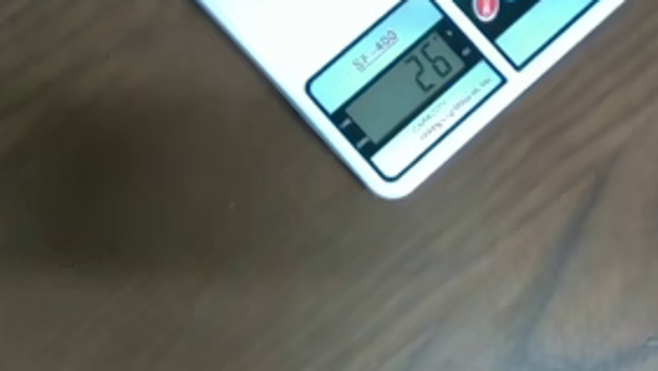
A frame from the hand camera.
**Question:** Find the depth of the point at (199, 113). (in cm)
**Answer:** 33.8 cm

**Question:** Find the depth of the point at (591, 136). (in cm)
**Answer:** 32.8 cm

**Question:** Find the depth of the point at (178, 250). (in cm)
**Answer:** 32.5 cm

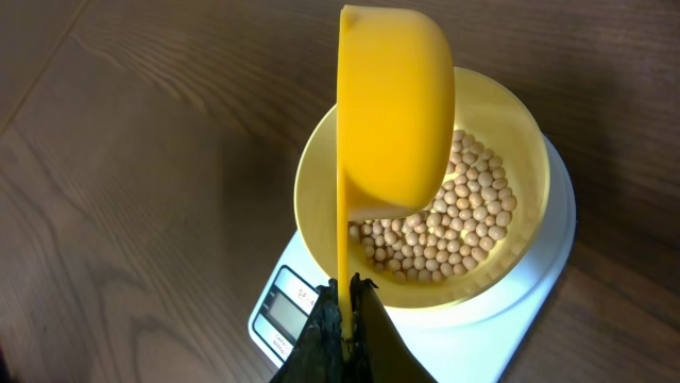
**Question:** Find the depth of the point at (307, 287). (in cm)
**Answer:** 23.7 cm

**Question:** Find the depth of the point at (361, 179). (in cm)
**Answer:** 9.4 cm

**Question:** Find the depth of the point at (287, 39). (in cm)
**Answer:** 35.8 cm

